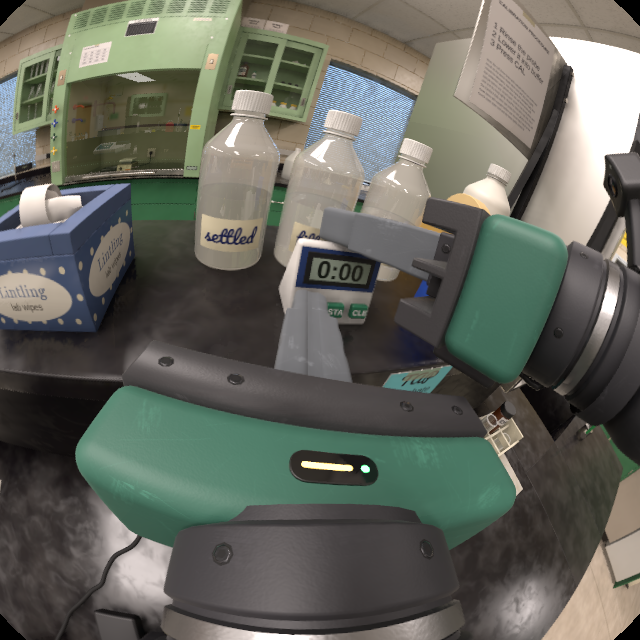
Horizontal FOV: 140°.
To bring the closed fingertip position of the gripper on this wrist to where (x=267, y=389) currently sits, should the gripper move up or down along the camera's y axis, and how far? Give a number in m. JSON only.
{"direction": "down", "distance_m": 0.027}

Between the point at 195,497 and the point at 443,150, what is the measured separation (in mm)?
840

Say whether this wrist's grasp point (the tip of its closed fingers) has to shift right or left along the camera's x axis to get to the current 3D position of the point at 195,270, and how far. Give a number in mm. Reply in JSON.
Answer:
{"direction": "left", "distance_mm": 105}

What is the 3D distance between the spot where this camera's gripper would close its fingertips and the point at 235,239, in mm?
90

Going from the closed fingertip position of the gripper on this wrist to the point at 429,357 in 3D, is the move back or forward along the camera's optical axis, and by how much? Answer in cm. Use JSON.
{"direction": "forward", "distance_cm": 2.6}

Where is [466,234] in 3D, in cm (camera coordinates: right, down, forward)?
(4.3, -2.5, 6.6)

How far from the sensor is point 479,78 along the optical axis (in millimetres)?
218

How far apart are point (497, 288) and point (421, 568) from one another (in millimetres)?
68

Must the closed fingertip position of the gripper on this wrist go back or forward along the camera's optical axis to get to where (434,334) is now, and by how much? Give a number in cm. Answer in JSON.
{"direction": "back", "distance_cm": 10.6}

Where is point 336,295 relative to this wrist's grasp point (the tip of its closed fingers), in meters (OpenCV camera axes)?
(0.021, -0.009, 0.012)

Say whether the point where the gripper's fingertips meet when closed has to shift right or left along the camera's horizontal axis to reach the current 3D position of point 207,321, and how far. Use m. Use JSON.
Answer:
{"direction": "left", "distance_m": 0.072}

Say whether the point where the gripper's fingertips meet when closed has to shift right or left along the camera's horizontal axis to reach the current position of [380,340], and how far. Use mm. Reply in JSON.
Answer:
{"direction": "right", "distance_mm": 59}

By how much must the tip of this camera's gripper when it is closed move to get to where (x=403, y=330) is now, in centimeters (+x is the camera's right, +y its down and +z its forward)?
(8.5, 1.9, 4.6)

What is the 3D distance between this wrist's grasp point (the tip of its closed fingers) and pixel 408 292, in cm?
15.8

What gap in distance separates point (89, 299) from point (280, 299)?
0.150 m

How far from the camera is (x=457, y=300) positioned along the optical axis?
0.073 metres

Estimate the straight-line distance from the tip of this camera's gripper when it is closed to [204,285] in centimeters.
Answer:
9.3

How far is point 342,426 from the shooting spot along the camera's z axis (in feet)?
0.200

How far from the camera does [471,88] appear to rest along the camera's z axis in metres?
0.232

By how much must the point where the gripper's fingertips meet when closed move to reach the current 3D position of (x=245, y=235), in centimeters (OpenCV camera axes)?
(-5.5, -6.4, 2.6)
